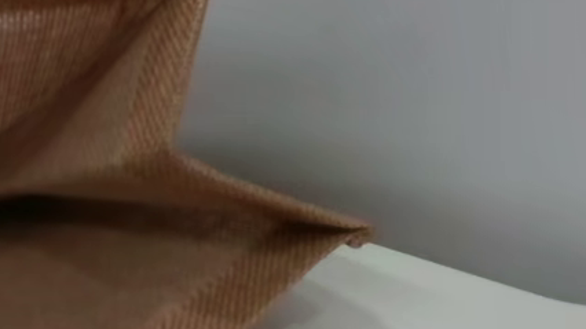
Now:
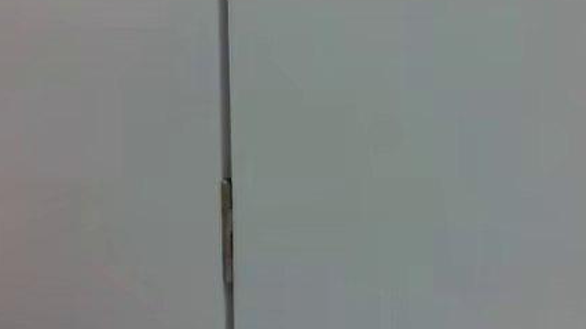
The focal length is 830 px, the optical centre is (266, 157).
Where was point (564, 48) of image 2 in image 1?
out of view
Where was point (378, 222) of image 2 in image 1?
out of view
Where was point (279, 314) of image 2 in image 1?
out of view
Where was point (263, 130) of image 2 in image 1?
out of view
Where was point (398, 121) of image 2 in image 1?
out of view
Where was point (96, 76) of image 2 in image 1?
out of view
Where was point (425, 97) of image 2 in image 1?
out of view
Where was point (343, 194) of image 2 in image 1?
out of view
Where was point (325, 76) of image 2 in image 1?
out of view
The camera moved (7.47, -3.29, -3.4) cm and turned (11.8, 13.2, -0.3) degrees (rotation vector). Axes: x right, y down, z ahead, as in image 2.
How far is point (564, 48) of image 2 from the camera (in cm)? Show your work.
Match in image 1: out of view, so can't triangulate
Depth ~ 26.7 cm
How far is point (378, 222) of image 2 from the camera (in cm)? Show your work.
Match in image 1: out of view, so can't triangulate
Depth ~ 31.0 cm
